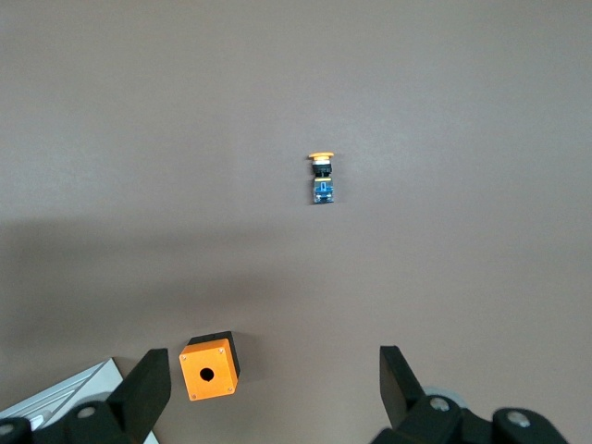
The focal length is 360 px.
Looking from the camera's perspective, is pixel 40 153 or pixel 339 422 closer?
pixel 40 153

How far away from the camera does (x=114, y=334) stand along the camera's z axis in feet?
1.989

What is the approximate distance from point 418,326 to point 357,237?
18.6cm

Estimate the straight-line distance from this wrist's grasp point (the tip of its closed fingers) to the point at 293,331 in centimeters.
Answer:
45.9

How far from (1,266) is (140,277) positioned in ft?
0.763

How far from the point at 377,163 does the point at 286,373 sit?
0.386m

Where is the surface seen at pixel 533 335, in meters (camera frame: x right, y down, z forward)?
(0.403, 0.192, 0.608)

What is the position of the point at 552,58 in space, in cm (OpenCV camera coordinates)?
(39.8, -25.8, 55.5)

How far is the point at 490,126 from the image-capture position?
1.862ft

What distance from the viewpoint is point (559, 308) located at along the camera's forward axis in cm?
60.2

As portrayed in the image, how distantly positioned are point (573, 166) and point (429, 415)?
2.110ft

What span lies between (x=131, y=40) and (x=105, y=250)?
337 mm

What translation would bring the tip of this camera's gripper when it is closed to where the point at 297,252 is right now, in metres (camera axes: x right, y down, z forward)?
(0.009, -0.013, 0.427)

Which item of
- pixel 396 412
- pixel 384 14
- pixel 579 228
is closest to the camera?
pixel 396 412

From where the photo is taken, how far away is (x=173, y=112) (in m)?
0.565

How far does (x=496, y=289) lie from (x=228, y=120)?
52.4 cm

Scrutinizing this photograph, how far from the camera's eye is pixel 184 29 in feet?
1.804

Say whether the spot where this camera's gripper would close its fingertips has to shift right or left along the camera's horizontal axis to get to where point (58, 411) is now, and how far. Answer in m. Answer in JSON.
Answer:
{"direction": "left", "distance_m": 0.296}

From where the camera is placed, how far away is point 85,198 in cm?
58.1

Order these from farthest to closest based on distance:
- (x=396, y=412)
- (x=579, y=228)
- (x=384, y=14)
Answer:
(x=579, y=228) → (x=384, y=14) → (x=396, y=412)

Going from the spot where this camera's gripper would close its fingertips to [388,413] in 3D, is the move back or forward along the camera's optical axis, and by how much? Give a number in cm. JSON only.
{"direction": "back", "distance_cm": 2.9}

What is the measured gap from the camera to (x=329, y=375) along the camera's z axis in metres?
0.615

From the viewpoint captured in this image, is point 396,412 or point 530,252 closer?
point 396,412

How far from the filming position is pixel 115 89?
1.840 ft

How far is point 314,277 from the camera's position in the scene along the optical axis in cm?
59.6

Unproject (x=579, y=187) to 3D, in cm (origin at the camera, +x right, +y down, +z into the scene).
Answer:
(45.9, -5.9, 57.8)
